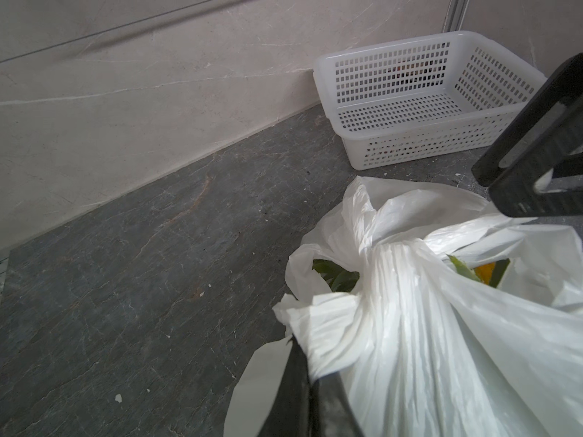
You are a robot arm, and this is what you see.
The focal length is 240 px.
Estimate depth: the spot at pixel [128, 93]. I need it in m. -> Roughly 0.425 m.
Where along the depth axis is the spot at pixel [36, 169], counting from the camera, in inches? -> Roughly 17.2 in from the viewpoint.
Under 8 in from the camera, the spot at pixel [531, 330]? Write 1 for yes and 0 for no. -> 1
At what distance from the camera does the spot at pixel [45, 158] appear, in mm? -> Roughly 431 mm.
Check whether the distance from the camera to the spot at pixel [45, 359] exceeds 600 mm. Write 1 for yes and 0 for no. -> 0
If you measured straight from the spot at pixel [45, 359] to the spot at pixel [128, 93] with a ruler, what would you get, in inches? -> Around 14.8 in.
